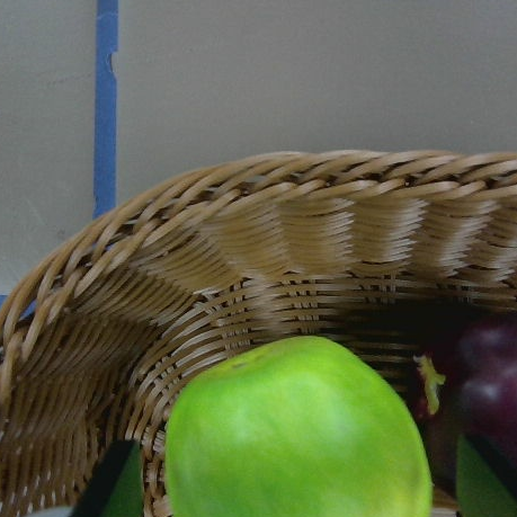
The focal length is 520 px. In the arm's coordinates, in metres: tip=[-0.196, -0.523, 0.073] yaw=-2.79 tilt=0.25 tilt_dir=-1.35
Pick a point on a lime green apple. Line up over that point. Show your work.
Lime green apple: pixel (295, 442)
Going straight down, the gripper lands at: (295, 451)
Offset right in the picture ≈ -0.001 m
Offset up in the picture ≈ 0.006 m
Picture right, in the arm's axes = (cos(yaw), sin(yaw)) = (cos(-2.79), sin(-2.79)) = (-0.939, -0.344)
Picture up, in the arm's axes = (-sin(yaw), cos(yaw)) = (0.344, -0.939)
Move = offset right × picture right + offset up × picture up = -0.001 × (-0.939, -0.344) + 0.006 × (0.344, -0.939) = (0.003, -0.005) m
Goal = tip + move = (-0.196, -0.523) + (0.003, -0.005) = (-0.193, -0.528) m
Distance to move = √(0.003² + (-0.005)²) = 0.006 m
Lined up to begin with (within 0.02 m)? 0.006 < 0.02, so yes
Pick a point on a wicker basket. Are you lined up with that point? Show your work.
Wicker basket: pixel (345, 215)
Going straight down, the gripper lands at: (295, 451)
Offset right in the picture ≈ 0.020 m
Offset up in the picture ≈ 0.075 m
Picture right, in the arm's axes = (cos(yaw), sin(yaw)) = (cos(-2.79), sin(-2.79)) = (-0.939, -0.344)
Picture up, in the arm's axes = (-sin(yaw), cos(yaw)) = (0.344, -0.939)
Move = offset right × picture right + offset up × picture up = 0.020 × (-0.939, -0.344) + 0.075 × (0.344, -0.939) = (0.007, -0.077) m
Goal = tip + move = (-0.196, -0.523) + (0.007, -0.077) = (-0.189, -0.600) m
Distance to move = √(0.007² + (-0.077)²) = 0.077 m
Lined up (within 0.02 m)? 0.077 ≥ 0.02, so no
